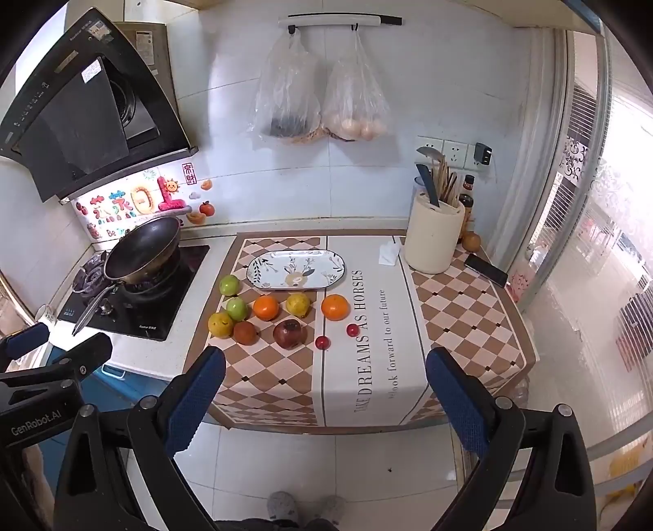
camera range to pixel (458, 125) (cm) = 58.7
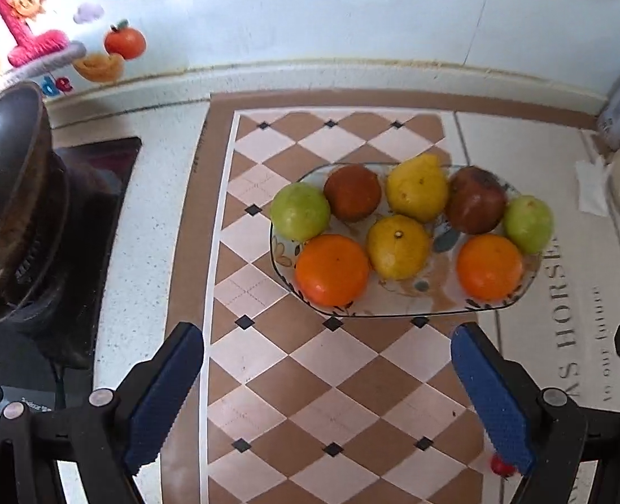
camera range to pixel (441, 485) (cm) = 25.6
